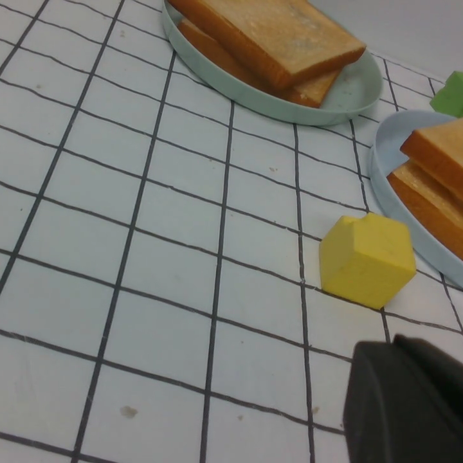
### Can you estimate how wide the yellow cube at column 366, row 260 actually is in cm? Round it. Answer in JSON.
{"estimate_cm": 5}

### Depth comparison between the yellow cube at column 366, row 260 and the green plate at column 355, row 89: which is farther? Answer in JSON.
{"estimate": "green plate"}

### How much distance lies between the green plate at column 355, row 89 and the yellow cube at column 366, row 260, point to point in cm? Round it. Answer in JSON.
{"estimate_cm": 23}

